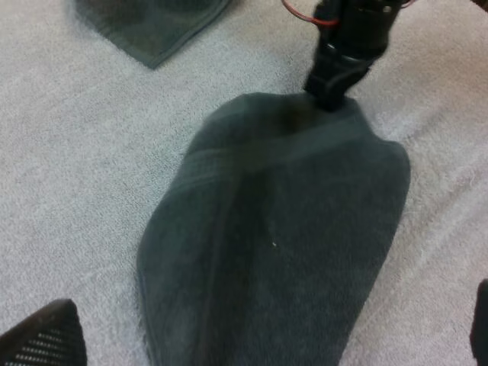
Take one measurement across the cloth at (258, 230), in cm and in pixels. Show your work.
Actual size ≈ 22.4 cm
Edges: (146, 230), (395, 230)
Apparent size = 395 - 146 = 249 px
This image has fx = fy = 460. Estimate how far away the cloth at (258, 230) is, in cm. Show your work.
Depth = focal length × actual size / apparent size = 460 × 22.4 / 249 = 41.4 cm
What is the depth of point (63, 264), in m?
0.376
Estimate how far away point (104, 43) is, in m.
0.494
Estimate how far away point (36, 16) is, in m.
0.498
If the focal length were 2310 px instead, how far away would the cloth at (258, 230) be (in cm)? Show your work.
Depth = focal length × actual size / apparent size = 2310 × 22.4 / 249 = 207.8 cm
